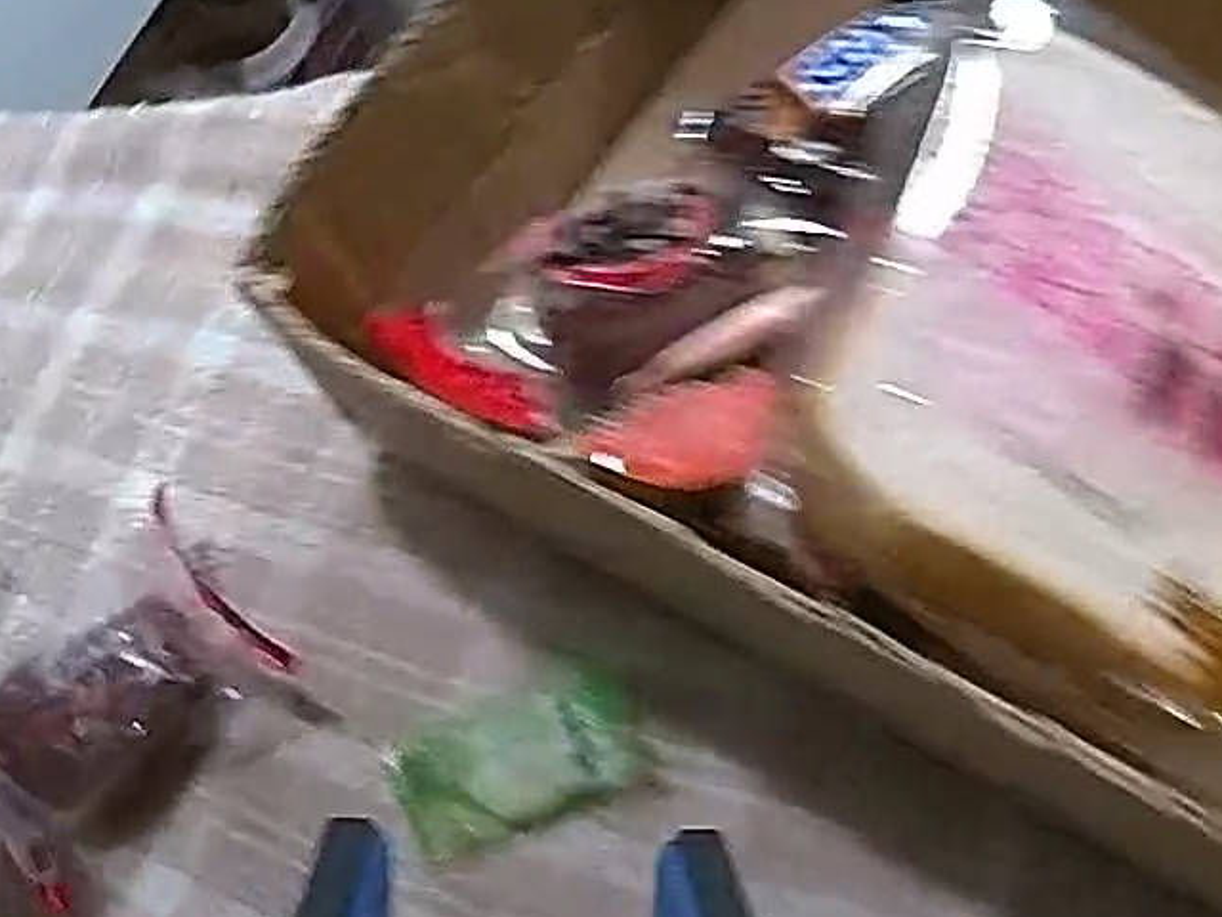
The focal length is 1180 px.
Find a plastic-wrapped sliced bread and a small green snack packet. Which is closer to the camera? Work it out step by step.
Plastic-wrapped sliced bread: at (1068, 392), depth ≈ 15.5 cm
Small green snack packet: at (516, 765), depth ≈ 20.7 cm
Comparison: 15.5 < 20.7
Closer to the camera: plastic-wrapped sliced bread
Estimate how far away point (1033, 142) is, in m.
0.162
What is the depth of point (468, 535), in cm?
23.2
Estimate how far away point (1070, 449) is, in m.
0.153
